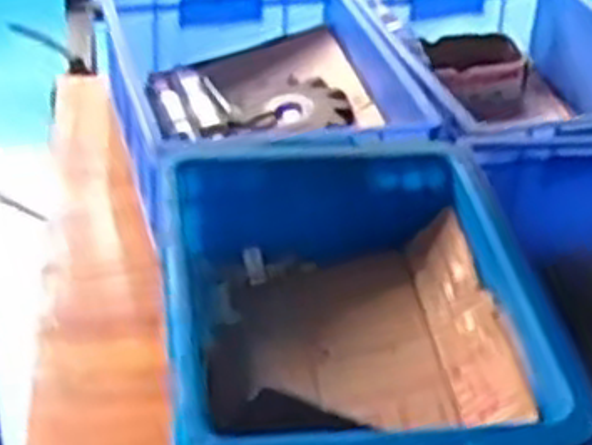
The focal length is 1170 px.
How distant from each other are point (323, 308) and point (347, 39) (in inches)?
17.76

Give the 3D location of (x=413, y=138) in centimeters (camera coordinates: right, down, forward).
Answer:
(11.8, -8.4, 116.7)

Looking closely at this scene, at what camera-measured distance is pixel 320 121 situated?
4.386ft

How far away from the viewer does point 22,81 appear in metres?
1.641

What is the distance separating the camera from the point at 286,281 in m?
1.146

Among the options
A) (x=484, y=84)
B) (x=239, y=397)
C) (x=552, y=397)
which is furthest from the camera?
(x=484, y=84)

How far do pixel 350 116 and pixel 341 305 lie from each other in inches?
12.01

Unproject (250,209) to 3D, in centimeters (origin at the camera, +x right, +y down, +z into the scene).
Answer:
(-4.4, -1.2, 113.5)

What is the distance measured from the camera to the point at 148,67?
1.482 metres

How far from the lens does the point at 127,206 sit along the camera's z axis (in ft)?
4.264

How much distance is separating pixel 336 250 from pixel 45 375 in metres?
0.308

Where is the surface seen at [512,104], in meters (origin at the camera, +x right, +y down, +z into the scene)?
(0.281, -0.153, 1.509)

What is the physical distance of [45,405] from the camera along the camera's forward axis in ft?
3.342

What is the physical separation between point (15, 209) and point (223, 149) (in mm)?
527

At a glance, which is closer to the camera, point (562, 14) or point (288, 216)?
point (288, 216)

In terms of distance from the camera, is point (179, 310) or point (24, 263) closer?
point (179, 310)

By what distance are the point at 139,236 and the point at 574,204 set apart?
0.467m

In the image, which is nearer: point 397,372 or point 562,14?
point 397,372

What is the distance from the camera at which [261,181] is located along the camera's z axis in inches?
44.52

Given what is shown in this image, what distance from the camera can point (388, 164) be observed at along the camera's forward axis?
1.155 meters

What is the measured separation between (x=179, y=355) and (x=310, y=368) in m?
0.172

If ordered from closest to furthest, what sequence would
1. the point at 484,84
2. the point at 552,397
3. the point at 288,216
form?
1. the point at 552,397
2. the point at 288,216
3. the point at 484,84

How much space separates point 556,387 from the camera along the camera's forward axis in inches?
34.66
